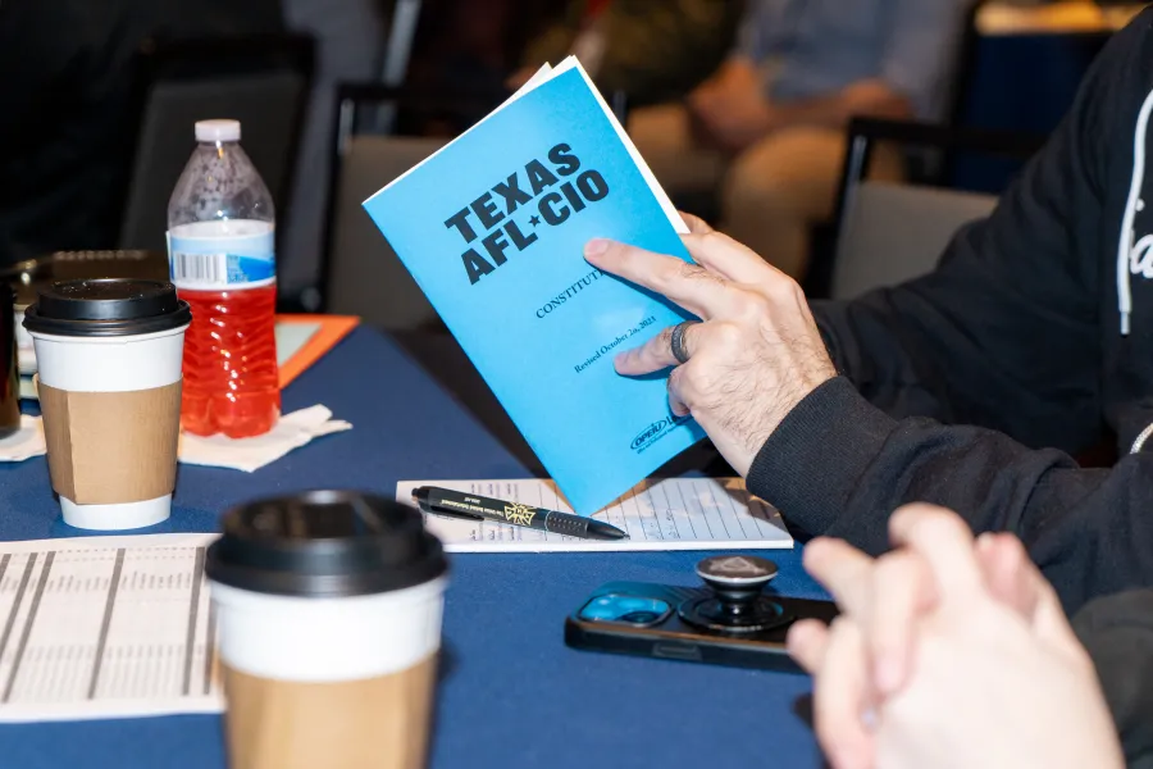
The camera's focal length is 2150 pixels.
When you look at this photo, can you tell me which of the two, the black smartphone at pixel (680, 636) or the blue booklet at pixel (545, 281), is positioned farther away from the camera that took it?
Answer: The blue booklet
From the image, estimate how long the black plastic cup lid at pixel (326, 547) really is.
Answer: 9.0 cm
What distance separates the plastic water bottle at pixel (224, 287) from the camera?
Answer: 130.9 cm
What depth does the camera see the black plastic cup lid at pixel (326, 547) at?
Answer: 81.9 cm
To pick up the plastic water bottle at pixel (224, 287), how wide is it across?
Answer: 6.2 cm
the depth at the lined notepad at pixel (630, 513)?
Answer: 120.3 cm
